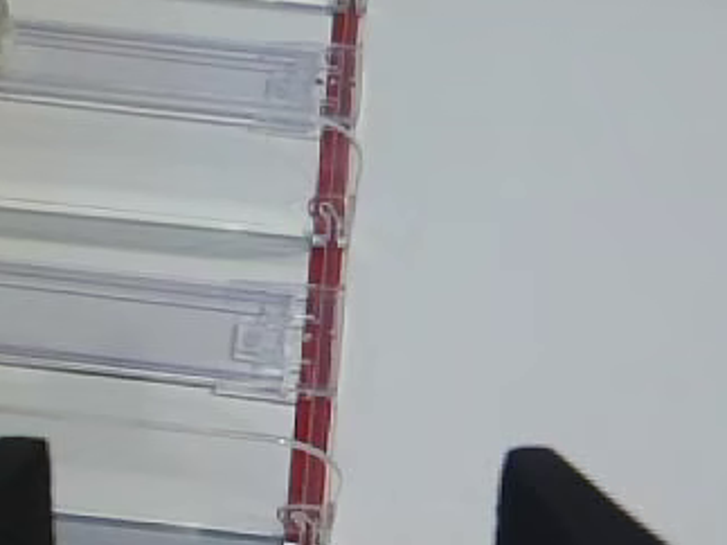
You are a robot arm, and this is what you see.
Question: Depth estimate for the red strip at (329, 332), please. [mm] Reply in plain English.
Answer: About 341 millimeters.

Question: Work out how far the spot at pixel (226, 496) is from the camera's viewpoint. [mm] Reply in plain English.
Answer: Close to 304 millimeters.

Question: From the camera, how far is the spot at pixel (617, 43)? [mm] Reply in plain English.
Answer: It's about 437 millimeters away.

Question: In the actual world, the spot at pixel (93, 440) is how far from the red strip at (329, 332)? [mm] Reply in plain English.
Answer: About 79 millimeters apart.

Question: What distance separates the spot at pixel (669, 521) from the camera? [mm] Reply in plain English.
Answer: Depth: 318 millimeters.

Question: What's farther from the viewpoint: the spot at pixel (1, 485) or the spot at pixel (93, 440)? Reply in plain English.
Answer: The spot at pixel (93, 440) is deeper.

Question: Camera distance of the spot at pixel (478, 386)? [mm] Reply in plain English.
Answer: 336 millimeters.

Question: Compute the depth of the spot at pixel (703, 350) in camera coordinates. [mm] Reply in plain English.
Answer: Approximately 355 millimeters.

